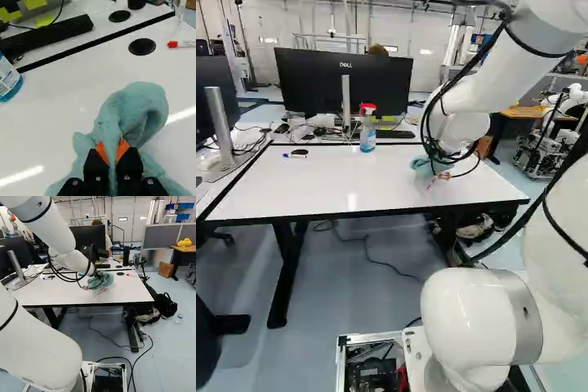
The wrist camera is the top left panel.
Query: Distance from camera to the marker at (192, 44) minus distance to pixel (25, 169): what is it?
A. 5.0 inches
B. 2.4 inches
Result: A.
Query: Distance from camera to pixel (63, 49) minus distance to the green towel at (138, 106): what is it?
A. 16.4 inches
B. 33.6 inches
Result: A.
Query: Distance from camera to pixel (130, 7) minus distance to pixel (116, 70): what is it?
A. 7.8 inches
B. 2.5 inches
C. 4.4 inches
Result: A.
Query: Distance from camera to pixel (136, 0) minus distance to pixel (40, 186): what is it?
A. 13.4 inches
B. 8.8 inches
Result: A.
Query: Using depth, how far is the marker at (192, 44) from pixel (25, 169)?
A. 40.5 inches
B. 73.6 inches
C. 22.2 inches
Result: C.
